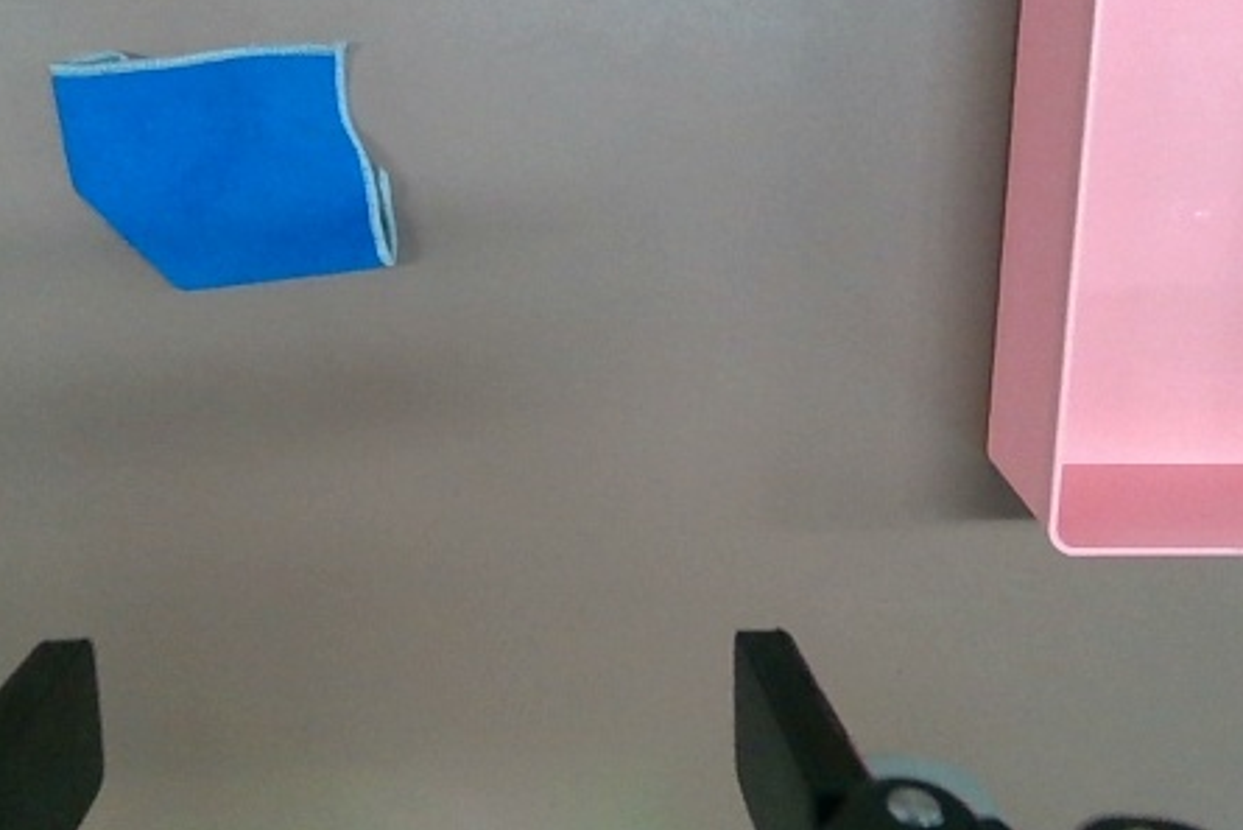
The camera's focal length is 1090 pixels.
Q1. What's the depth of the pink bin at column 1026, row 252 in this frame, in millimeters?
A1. around 585 millimeters

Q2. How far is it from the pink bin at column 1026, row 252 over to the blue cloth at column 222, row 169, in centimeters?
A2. around 44.8 centimeters

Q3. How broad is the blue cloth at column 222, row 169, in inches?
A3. around 6.6 inches

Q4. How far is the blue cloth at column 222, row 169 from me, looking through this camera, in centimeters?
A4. around 61.7 centimeters

